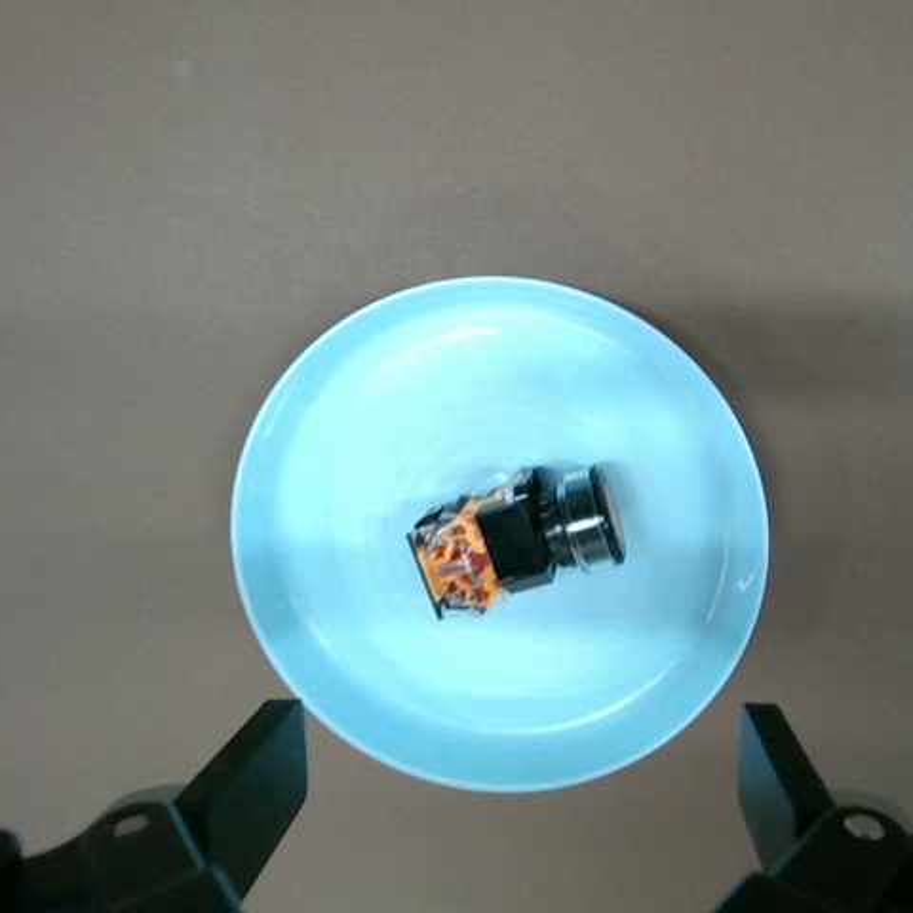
(1) I'd like to know the width of the light blue plate. Tell me briefly.
Solution: 184 mm or so.
